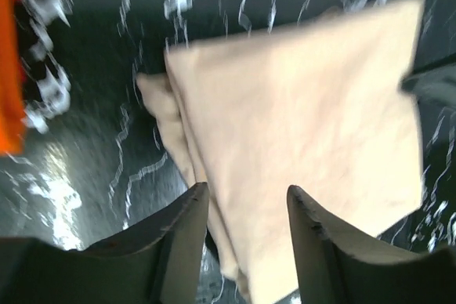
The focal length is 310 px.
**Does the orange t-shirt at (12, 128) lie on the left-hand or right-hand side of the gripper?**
It's left for the orange t-shirt at (12, 128).

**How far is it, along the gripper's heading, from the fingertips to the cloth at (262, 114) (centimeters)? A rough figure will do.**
9 centimeters more.

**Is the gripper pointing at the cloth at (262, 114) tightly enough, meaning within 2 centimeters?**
No

